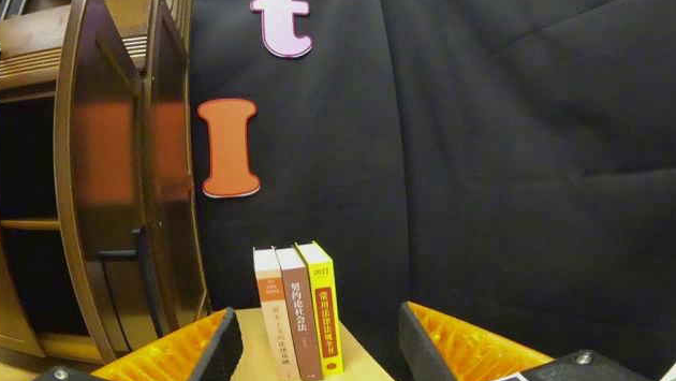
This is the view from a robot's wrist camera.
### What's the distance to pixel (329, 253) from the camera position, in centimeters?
106.2

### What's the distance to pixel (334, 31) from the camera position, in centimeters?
106.0

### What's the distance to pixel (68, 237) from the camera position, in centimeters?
15.3

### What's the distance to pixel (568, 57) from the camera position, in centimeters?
54.7

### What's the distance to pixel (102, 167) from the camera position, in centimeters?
22.3

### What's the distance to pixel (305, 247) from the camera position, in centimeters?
67.0

